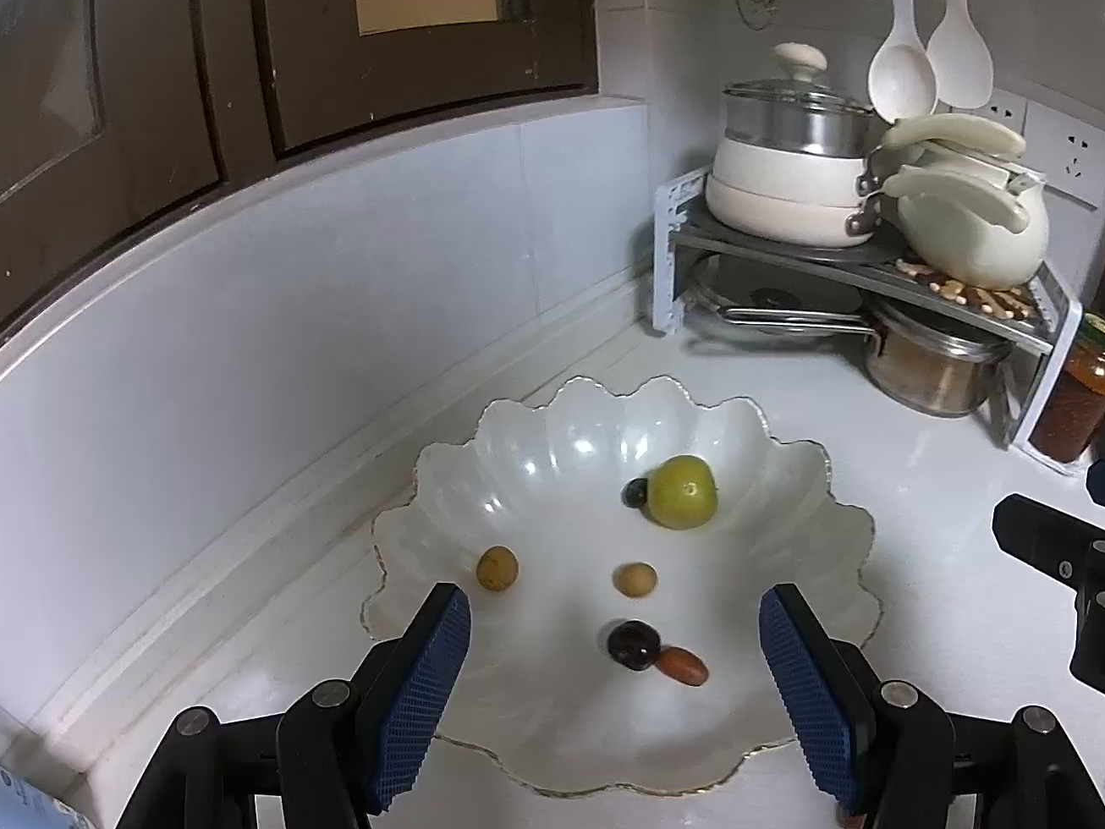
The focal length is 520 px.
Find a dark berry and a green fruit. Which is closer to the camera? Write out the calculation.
Dark berry: pixel (631, 644), depth ≈ 26.6 cm
Green fruit: pixel (684, 498), depth ≈ 32.6 cm
Compare the depths: 26.6 < 32.6
Answer: dark berry
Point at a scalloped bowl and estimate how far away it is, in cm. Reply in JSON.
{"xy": [566, 720], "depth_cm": 25.2}
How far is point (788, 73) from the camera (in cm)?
36.0
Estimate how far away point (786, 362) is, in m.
0.516
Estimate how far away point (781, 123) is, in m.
0.363
